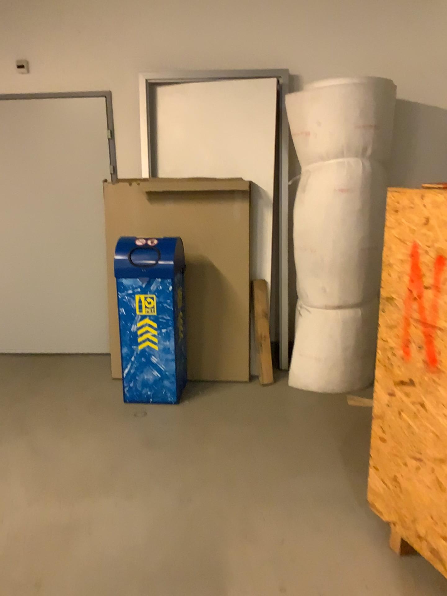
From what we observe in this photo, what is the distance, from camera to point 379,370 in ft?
6.35

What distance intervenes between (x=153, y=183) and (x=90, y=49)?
113 cm

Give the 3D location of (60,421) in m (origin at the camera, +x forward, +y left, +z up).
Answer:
(3.04, 0.99, -0.79)

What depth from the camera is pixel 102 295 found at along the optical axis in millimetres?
4008

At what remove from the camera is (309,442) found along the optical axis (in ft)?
9.12

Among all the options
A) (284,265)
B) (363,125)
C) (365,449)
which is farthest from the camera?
(284,265)

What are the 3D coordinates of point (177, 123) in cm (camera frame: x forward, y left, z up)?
(357, 33, 121)

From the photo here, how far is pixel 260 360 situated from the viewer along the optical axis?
353 centimetres

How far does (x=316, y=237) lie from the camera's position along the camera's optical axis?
126 inches

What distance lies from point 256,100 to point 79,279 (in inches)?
75.9

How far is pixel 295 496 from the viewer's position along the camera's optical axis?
7.60 ft

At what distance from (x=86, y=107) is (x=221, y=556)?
3105mm

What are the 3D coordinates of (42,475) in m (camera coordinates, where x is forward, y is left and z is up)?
(2.50, 0.91, -0.92)

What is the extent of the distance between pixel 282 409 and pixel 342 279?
92 centimetres

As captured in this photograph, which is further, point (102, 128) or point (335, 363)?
point (102, 128)

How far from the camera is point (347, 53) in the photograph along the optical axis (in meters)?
3.48

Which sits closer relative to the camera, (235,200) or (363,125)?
(363,125)

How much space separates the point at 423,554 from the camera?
5.96 feet

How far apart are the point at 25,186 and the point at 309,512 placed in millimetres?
3076

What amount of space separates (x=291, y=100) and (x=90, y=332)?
7.78ft

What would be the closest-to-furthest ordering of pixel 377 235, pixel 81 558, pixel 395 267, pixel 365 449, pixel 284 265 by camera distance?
pixel 395 267, pixel 81 558, pixel 365 449, pixel 377 235, pixel 284 265

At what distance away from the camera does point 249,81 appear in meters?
3.43

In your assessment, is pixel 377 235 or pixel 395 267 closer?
pixel 395 267
